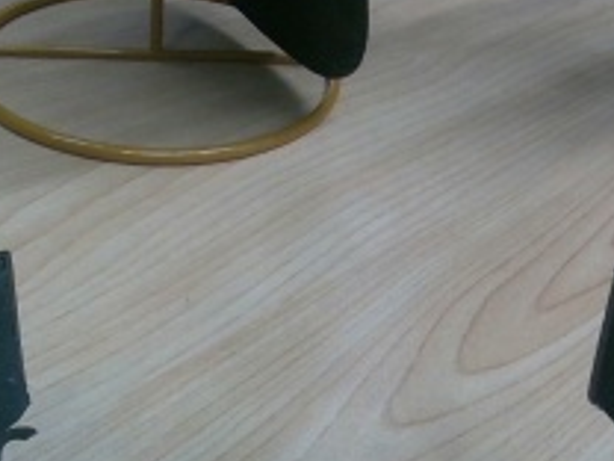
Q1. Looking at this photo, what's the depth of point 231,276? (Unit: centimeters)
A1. Around 18.7 centimeters.

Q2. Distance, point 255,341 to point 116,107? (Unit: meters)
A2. roughly 0.124 meters

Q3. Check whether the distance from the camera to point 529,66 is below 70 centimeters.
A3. Yes

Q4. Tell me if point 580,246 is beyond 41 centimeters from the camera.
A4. No

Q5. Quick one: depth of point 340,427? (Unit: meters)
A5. I'd estimate 0.154 meters.

